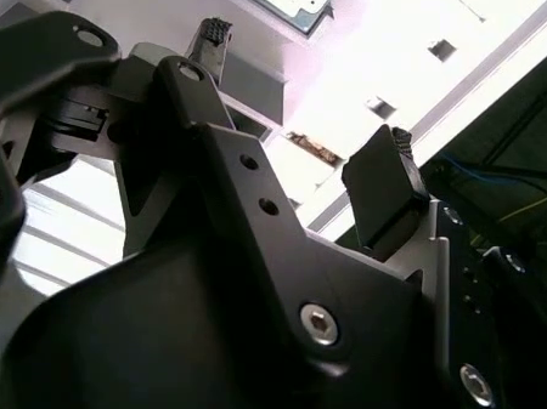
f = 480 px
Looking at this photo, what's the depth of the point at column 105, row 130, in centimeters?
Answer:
11.1 centimeters
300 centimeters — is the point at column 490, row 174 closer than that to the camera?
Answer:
yep
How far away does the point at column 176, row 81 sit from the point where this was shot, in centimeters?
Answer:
10.7 centimeters
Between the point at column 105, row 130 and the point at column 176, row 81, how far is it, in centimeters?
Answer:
2.1 centimeters
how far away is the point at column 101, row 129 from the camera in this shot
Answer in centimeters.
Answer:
11.0 centimeters
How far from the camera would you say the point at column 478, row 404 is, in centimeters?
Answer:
7.5 centimeters
